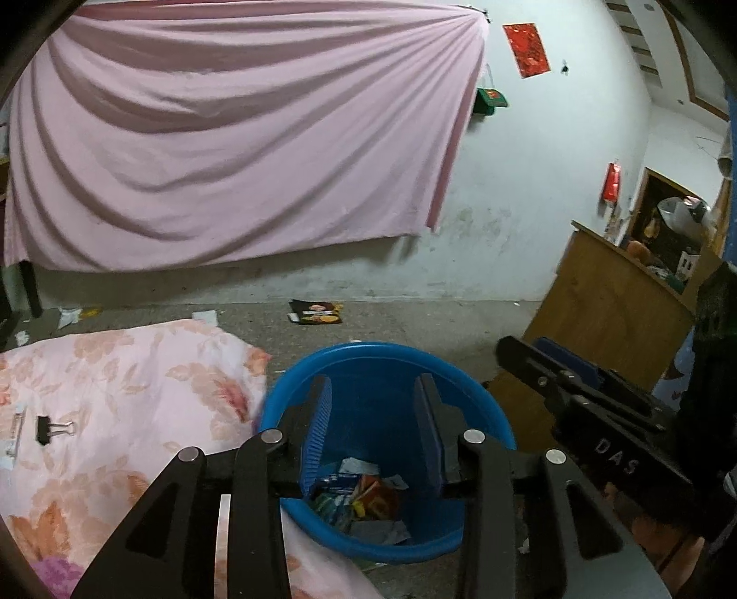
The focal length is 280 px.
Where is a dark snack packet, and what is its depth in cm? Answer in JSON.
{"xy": [316, 312], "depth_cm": 118.6}
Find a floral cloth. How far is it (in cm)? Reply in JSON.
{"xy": [137, 378], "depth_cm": 17.5}
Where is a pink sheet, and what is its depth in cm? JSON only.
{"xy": [239, 138], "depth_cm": 69.8}
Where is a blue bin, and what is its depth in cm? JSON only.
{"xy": [488, 415], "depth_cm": 30.5}
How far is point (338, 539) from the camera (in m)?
0.16
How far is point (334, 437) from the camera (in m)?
0.43
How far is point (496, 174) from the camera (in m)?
1.22
